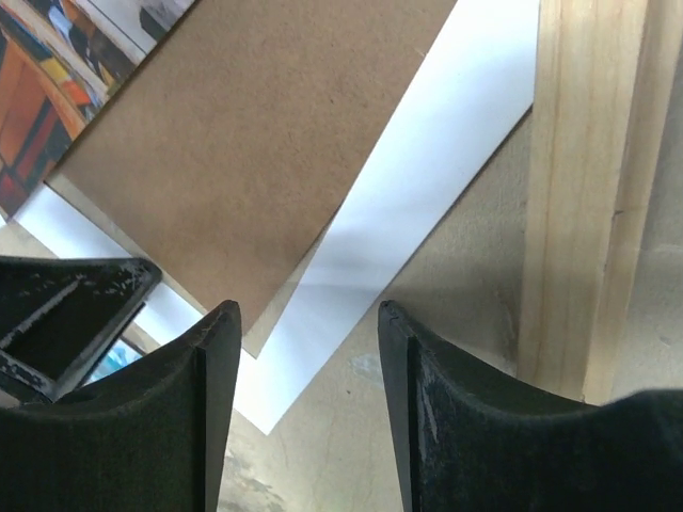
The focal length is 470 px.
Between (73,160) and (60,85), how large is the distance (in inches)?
1.37

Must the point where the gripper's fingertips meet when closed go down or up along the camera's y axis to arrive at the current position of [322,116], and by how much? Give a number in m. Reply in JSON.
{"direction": "up", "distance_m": 0.056}

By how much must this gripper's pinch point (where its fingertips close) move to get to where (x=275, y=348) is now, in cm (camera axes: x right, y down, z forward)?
(-1.7, 2.1, 4.4)

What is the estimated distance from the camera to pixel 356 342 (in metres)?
0.167

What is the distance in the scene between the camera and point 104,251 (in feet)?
0.728

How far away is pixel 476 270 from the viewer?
0.422 feet

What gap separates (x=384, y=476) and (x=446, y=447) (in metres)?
0.143

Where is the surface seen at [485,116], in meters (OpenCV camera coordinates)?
(0.032, -0.032, 0.107)

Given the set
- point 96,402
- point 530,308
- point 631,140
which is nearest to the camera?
point 96,402

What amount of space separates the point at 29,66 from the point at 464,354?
19.3cm

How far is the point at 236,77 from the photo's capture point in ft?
0.437

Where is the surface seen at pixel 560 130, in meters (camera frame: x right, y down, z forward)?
(0.040, -0.023, 0.088)

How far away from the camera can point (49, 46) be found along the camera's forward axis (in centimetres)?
16.4

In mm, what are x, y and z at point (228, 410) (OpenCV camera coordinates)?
(-31, 42, 125)

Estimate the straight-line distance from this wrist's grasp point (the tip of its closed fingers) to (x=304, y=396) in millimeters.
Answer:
69

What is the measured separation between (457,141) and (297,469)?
0.196 m

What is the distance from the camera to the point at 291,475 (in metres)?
0.246

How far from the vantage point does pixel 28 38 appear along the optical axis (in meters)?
0.168

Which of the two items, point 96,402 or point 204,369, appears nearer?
point 96,402

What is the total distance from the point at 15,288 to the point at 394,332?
13.7 cm

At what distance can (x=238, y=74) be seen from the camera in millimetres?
132

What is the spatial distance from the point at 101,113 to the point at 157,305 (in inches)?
3.73

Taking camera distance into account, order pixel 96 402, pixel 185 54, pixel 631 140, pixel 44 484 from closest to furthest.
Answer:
1. pixel 44 484
2. pixel 96 402
3. pixel 631 140
4. pixel 185 54

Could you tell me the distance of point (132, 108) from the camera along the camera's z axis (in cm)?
16.0

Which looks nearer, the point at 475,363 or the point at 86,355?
the point at 475,363

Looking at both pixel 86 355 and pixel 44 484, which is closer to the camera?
pixel 44 484

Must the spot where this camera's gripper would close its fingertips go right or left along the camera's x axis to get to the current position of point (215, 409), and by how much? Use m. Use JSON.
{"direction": "left", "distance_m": 0.019}
